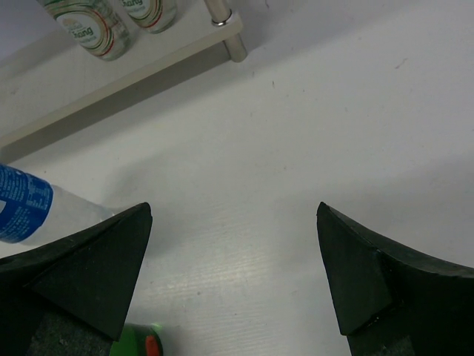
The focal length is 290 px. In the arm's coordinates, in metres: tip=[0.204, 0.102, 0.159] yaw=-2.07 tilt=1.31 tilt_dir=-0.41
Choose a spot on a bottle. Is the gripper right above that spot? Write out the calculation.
Bottle: pixel (153, 15)
Going straight down, the gripper lands at: (291, 256)
Offset right in the picture ≈ -0.138 m
Offset up in the picture ≈ 0.289 m
Picture right, in the arm's axes = (cos(yaw), sin(yaw)) = (cos(-2.07), sin(-2.07)) = (-0.479, -0.878)
Picture up, in the arm's axes = (-sin(yaw), cos(yaw)) = (0.878, -0.479)
Move = offset right · picture right + offset up · picture up = -0.138 · (-0.479, -0.878) + 0.289 · (0.878, -0.479) = (0.320, -0.017) m
Target = tip + move = (0.204, 0.102) + (0.320, -0.017) = (0.524, 0.085) m
Distance to move = √(0.320² + (-0.017)²) = 0.320 m
Lined up (within 0.02 m)? 0.320 ≥ 0.02, so no
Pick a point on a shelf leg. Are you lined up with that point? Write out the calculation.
Shelf leg: pixel (221, 12)
Going straight down, the gripper lands at: (291, 256)
Offset right in the picture ≈ -0.052 m
Offset up in the picture ≈ 0.275 m
Picture right, in the arm's axes = (cos(yaw), sin(yaw)) = (cos(-2.07), sin(-2.07)) = (-0.479, -0.878)
Picture up, in the arm's axes = (-sin(yaw), cos(yaw)) = (0.878, -0.479)
Move = offset right · picture right + offset up · picture up = -0.052 · (-0.479, -0.878) + 0.275 · (0.878, -0.479) = (0.266, -0.086) m
Target = tip + move = (0.204, 0.102) + (0.266, -0.086) = (0.470, 0.016) m
Distance to move = √(0.266² + (-0.086)²) = 0.280 m
Lined up (within 0.02 m)? 0.280 ≥ 0.02, so no
